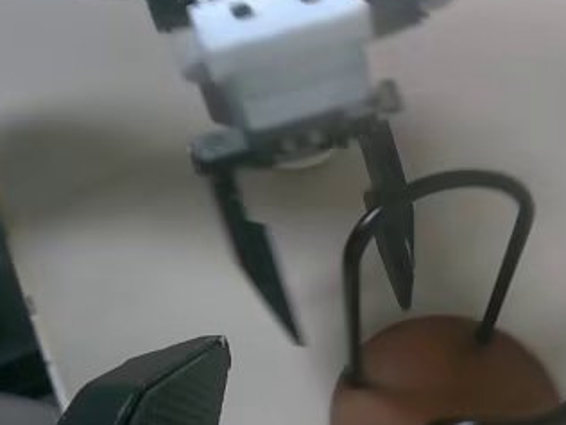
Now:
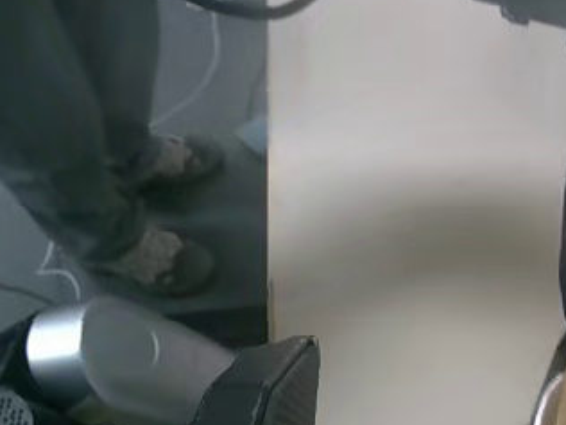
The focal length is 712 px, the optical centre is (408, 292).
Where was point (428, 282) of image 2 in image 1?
[205, 252]
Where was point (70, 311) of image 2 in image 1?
out of view
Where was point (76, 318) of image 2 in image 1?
out of view
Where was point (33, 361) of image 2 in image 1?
out of view
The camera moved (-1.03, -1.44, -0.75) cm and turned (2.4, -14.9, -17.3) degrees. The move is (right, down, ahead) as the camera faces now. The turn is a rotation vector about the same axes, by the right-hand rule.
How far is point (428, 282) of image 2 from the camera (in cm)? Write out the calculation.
Same point in image 1: (205, 252)
Lens distortion: small
With the camera's turn undone = (205, 252) rotated by (-2.4, 14.9, 17.3) degrees = (409, 253)
Parallax in y = 253 - 282 = -29 px
Pixels from centre = 253 - 292 = -39 px
Depth = (focal length × move down - pixels from centre × move ahead) / parallax = (712 × (-1.44) - (-39) × (-0.75)) / (-29) = (-1025.28 - 29.25) / (-29) = -1054.53 / (-29) = 36.4 cm
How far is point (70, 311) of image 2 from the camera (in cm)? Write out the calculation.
Same point in image 1: out of view, so can't triangulate
Depth ≈ 45.7 cm
